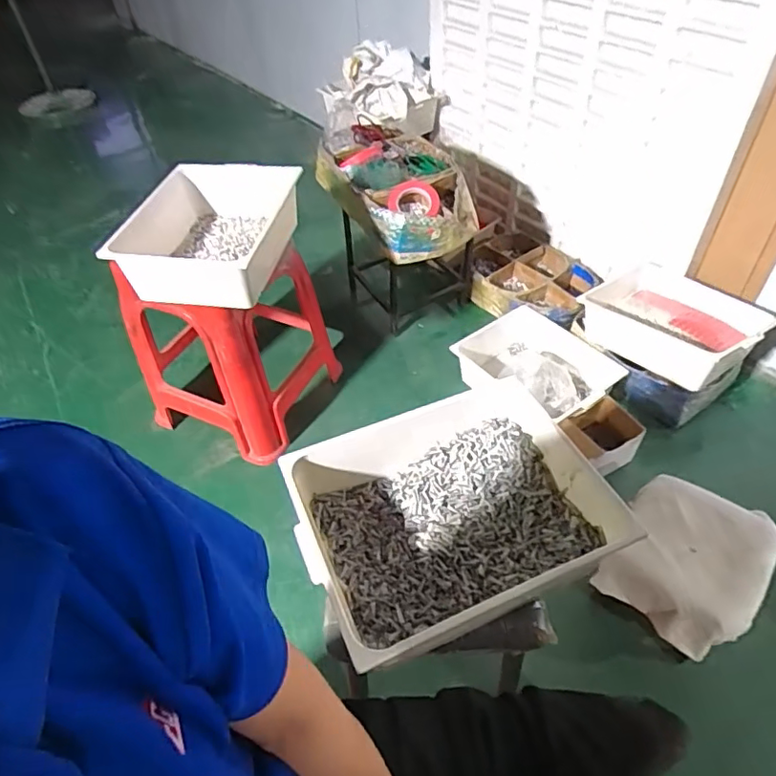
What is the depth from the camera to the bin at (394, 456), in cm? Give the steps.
Edges: (310, 579), (576, 448)
Real size parallel to the image plane ≈ 37.8 cm
Apparent size = √((576 − 310)² + (579 − 448)²) = 297 px
Focal length ≈ 560 px
Distance from the camera = focal length × real size / apparent size = 560 × 37.8 / 297 = 71.3 cm
